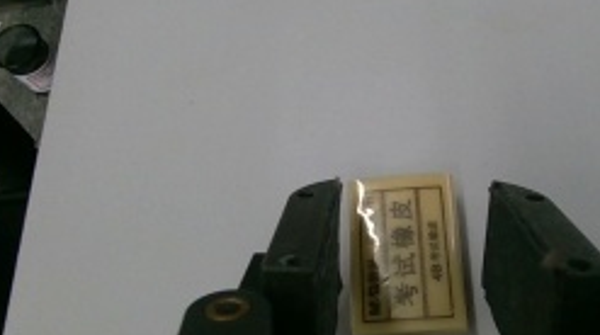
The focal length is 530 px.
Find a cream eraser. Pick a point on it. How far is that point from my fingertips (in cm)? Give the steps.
Where the fingertips would meet: at (403, 215), depth ≈ 11.2 cm
Cream eraser: at (406, 260), depth ≈ 10.7 cm
Forward = object depth - fingertip depth = 10.7 - 11.2 = -0.5 cm
Right of the fingertips ≈ 0.0 cm
Down from the fingertips ≈ 0.9 cm
Straight-line distance = √(forward² + right² + down²) = √((-0.5)² + 0.0² + 0.9²) = 1.0 cm
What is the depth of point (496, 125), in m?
0.130
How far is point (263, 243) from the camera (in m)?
0.126
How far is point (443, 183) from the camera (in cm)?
11.2
